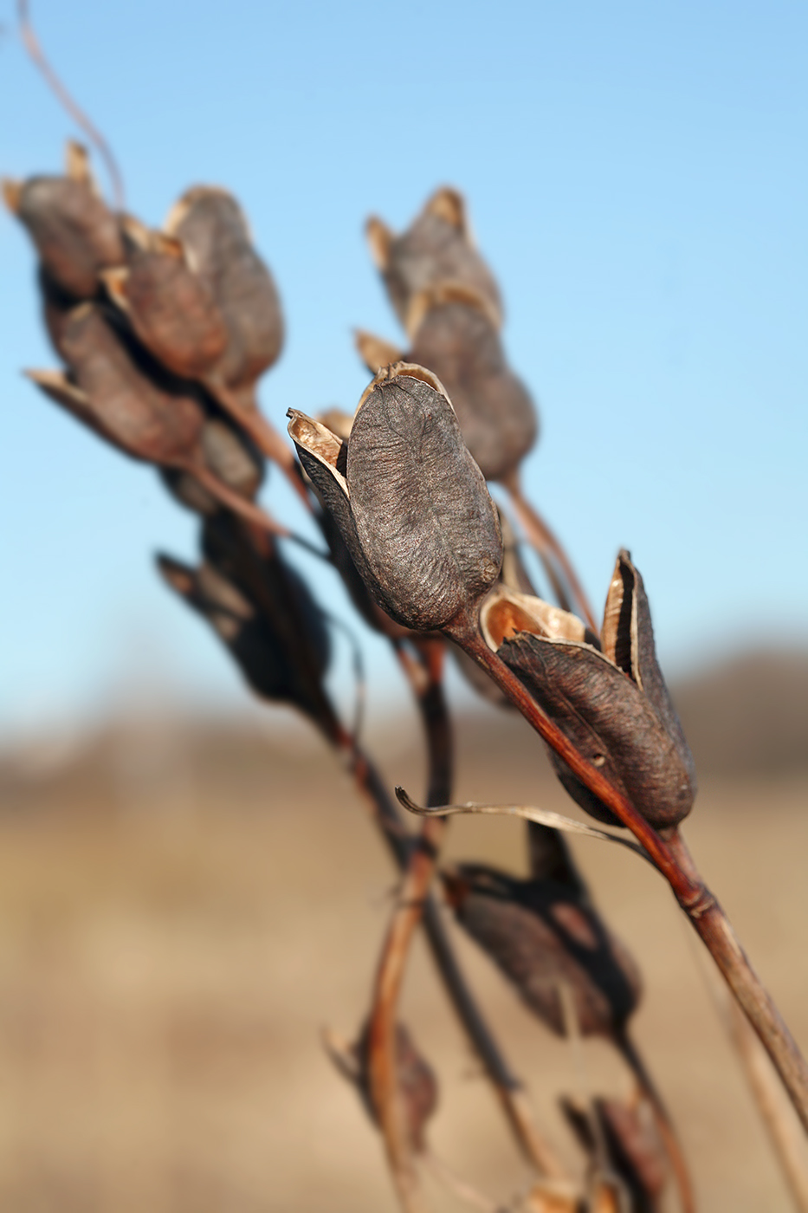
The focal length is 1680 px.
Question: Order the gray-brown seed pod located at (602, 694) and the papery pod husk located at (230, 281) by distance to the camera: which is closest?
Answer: That would be the gray-brown seed pod.

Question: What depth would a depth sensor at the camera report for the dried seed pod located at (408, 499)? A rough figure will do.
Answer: About 18 centimeters.

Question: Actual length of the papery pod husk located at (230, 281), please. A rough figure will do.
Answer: That's around 4 centimeters.

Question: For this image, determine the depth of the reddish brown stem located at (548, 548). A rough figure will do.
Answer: Somewhere near 27 centimeters.

